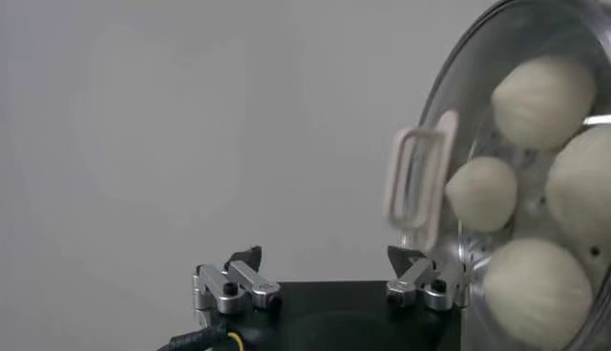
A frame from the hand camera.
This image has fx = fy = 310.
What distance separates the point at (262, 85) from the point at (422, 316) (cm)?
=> About 48.8 cm apart.
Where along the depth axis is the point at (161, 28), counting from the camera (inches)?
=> It's roughly 21.5 in from the lens.
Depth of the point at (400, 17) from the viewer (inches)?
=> The point at (400, 17) sits about 21.5 in away.
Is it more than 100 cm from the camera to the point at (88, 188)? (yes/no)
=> No
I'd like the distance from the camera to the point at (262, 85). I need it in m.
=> Approximately 0.554 m.
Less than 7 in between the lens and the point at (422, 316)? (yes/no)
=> Yes
